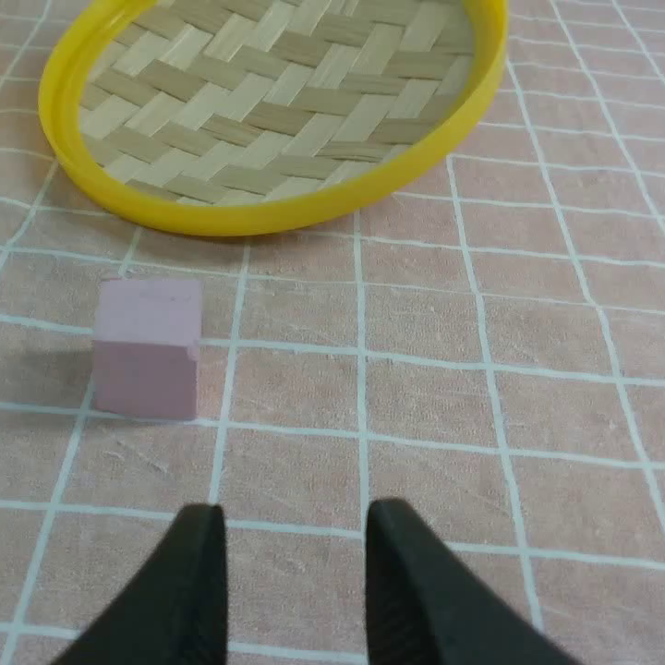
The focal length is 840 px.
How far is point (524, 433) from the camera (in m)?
0.29
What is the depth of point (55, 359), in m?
0.30
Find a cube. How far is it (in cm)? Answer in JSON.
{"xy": [151, 308], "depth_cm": 27.3}
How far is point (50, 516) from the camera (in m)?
0.25
